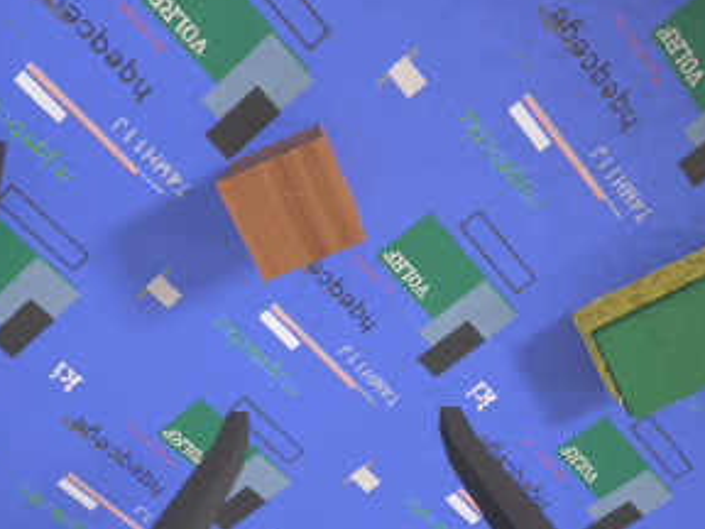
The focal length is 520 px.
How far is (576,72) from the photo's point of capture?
0.24 metres

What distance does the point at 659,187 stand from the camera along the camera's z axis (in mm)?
266

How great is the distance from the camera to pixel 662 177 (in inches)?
10.41

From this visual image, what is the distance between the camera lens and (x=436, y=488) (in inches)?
12.99

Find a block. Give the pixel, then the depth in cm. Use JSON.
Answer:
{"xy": [292, 202], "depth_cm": 20.9}

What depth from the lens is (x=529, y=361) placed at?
30.0cm

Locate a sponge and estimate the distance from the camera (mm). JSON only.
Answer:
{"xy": [689, 324], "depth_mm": 267}

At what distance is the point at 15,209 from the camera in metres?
0.25

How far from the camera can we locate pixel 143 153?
0.24m
